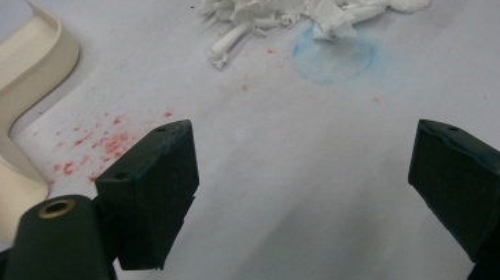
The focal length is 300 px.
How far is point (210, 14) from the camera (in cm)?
20.7
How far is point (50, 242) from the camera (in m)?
0.06
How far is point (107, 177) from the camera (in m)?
0.07
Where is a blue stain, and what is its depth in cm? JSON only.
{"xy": [330, 62], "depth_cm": 16.3}
